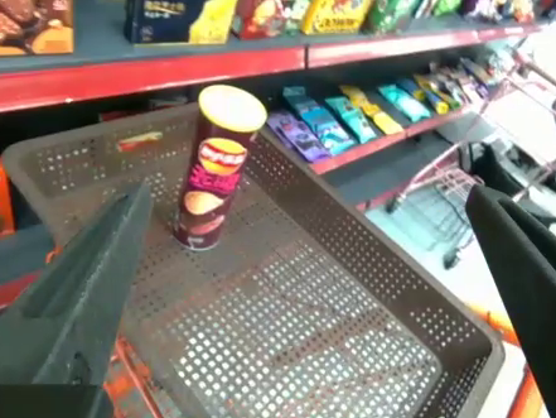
**Question:** How far would I have to move to get from the can located at (214,167) to the point at (478,29) in a straight line? In cm, please.
**Answer:** ~117.1 centimeters.

**Question:** Which lies at a shorter distance from the camera: the point at (274,32) or the point at (58,24)?
**Answer:** The point at (58,24).

**Question:** How far is the can located at (214,167) from where the picture was taken? In cm, please.
**Answer:** ~45.8 centimeters.

**Question:** the point at (168,72) further from lens than the point at (478,29)
(yes/no)
**Answer:** No.

**Question:** Give the 3D distance separating the point at (291,137) and the point at (58,24). In cm, please.
**Answer:** ~75.7 centimeters.

**Question:** Let me check the distance from the point at (291,215) to the point at (274,32). In cm, please.
**Answer:** ~33.3 centimeters.

